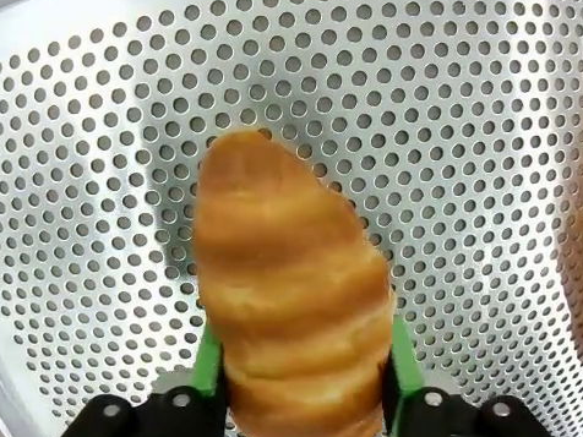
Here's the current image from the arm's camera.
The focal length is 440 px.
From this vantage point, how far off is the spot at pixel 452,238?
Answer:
~15.5 cm
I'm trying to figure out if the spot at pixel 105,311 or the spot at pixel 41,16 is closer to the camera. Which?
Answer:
the spot at pixel 41,16
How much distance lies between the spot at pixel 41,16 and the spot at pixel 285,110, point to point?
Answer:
~8.9 cm
